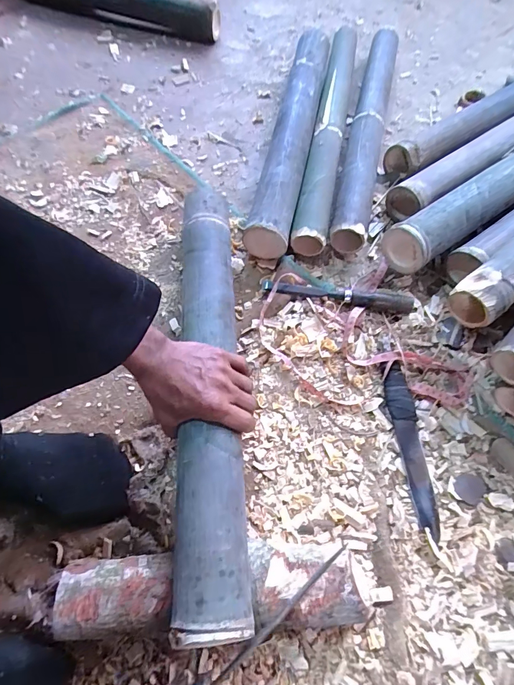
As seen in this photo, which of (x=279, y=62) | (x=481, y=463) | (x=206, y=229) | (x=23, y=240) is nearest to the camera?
(x=23, y=240)

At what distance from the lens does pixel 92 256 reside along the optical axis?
222 mm

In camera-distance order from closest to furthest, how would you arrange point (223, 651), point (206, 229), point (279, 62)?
point (223, 651), point (206, 229), point (279, 62)

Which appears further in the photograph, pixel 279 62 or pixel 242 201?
pixel 279 62

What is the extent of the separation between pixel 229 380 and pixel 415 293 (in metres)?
0.39

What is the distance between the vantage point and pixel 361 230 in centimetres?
61.4

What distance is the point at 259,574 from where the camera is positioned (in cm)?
40.5

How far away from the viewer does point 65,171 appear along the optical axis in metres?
0.74

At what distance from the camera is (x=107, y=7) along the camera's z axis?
88.3cm

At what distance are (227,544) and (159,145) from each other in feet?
2.40

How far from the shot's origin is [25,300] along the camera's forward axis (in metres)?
0.19

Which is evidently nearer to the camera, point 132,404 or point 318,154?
point 132,404

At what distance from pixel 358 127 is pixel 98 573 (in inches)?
33.16

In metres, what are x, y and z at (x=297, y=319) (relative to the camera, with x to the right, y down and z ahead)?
(0.065, -0.036, 0.602)

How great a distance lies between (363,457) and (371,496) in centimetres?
5.1

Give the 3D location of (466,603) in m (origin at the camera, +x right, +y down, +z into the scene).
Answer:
(0.247, 0.308, 0.442)

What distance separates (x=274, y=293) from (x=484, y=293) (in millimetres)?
291

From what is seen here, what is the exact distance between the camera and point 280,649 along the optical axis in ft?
1.38

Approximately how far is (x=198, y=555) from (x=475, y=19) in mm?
1399

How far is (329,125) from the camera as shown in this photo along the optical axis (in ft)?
2.37

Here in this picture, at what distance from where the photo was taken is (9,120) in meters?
0.78

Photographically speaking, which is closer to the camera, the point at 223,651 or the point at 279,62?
the point at 223,651

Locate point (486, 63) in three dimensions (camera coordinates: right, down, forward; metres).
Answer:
(0.562, -0.683, 0.920)
